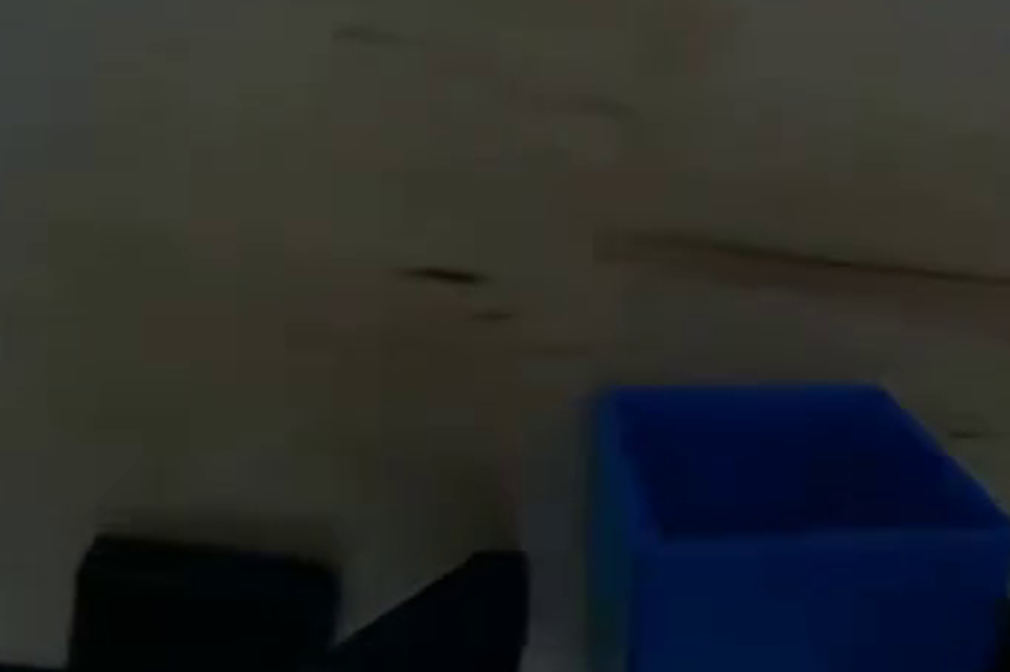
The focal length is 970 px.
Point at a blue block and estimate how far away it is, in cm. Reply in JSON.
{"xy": [804, 549], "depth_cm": 7.5}
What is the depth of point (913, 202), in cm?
9.3
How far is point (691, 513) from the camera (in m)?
0.096
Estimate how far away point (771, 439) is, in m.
0.097
